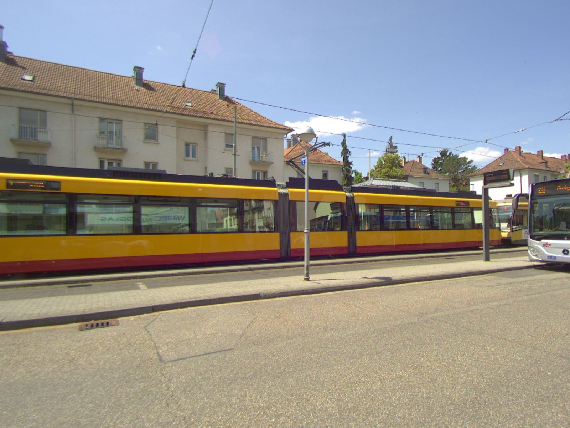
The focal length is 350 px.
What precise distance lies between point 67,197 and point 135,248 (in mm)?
2401

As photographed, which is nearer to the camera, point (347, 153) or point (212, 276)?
point (212, 276)

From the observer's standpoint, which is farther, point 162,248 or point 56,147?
point 56,147

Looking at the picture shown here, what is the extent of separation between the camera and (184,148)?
30.1 m

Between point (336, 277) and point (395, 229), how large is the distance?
979cm

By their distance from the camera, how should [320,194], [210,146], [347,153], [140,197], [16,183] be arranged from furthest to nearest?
[347,153] > [210,146] > [320,194] > [140,197] > [16,183]

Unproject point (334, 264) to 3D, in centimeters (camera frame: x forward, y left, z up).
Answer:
(1255, -179, -173)

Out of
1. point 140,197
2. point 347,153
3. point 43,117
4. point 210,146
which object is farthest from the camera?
point 347,153

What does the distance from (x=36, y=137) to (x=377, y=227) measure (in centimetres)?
2278

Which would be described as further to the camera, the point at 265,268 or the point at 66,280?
the point at 265,268

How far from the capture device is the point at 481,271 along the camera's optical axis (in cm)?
1046

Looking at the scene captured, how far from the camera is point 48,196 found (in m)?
12.8

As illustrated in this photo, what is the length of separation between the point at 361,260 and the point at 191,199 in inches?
269

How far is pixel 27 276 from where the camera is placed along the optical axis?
986cm

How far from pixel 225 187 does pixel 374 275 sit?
678 cm

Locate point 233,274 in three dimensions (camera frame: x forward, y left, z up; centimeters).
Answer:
(1025, 148, -168)

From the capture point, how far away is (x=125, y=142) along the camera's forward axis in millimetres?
27255

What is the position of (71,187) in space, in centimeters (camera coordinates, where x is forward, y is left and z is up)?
(1093, 641, 75)

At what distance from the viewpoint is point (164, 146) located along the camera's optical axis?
2859 cm

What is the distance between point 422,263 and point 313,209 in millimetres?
7475

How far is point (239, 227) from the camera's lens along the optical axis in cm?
1337

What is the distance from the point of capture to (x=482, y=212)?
519 inches

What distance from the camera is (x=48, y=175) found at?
421 inches
